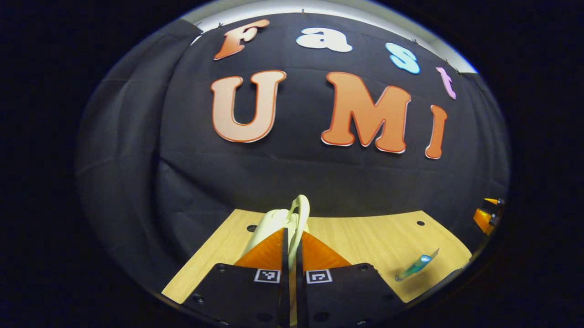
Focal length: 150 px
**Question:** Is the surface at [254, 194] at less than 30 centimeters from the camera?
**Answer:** no

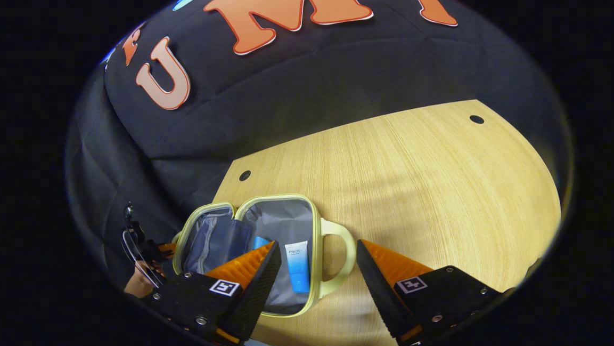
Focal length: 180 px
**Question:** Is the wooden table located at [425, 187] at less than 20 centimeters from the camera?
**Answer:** no

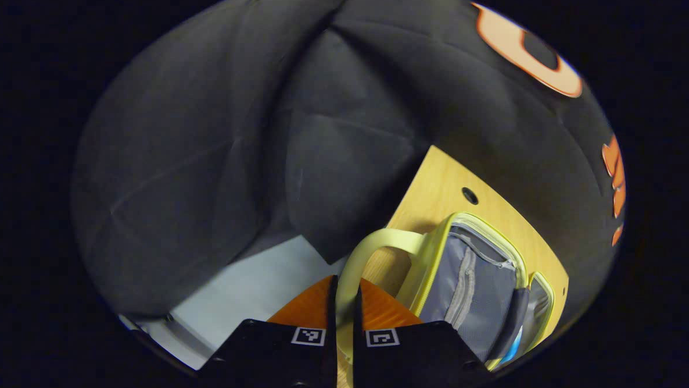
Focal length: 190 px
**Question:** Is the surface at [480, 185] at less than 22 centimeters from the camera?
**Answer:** no

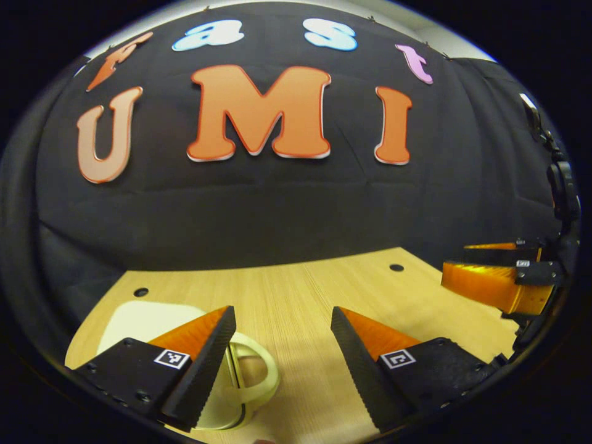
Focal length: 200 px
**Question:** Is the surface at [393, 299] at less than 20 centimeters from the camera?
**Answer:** no

